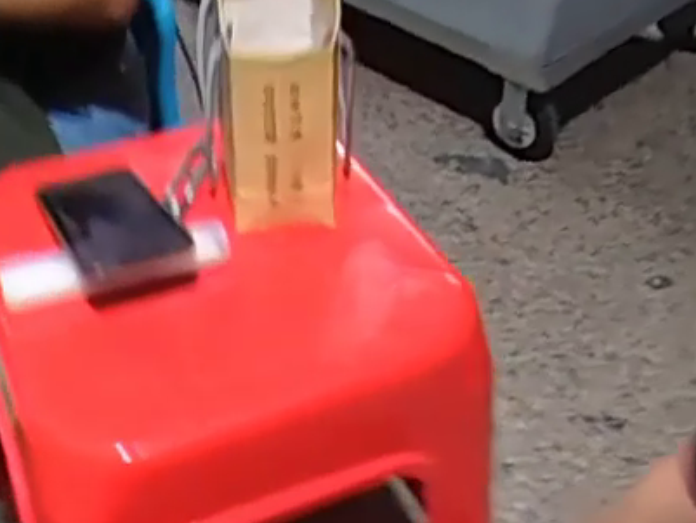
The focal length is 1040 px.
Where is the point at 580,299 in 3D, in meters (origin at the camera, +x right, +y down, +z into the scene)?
(0.313, 0.050, 1.456)

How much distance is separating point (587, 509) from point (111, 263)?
2.426 feet

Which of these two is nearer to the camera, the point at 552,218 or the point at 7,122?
the point at 7,122

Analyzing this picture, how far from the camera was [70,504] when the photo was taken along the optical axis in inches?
24.01

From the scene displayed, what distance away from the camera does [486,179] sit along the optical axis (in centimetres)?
165.9

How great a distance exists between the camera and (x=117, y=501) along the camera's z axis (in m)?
0.611

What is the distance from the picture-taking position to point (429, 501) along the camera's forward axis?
2.305 feet

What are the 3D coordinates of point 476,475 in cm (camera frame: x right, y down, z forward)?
(8.4, 14.1, 70.8)

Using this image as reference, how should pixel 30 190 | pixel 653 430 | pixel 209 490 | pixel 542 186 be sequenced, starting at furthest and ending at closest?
pixel 542 186 > pixel 653 430 > pixel 30 190 > pixel 209 490

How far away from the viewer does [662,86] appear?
187.4cm

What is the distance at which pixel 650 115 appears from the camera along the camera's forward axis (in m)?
1.816

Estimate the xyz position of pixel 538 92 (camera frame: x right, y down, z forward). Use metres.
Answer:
(0.283, -0.253, 1.576)

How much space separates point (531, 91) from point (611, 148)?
10.78 inches

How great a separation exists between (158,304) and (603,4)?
43.93 inches

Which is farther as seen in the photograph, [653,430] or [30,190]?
[653,430]

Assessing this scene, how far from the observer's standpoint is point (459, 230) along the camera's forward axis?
1.572 meters

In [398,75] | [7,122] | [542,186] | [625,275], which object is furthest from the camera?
[398,75]

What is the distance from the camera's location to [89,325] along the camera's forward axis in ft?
2.156

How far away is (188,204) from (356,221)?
12.6 centimetres

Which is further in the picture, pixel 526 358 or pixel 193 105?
pixel 193 105

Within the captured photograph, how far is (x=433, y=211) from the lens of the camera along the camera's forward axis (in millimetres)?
1608

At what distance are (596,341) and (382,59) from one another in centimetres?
64.5

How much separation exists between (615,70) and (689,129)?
158 mm
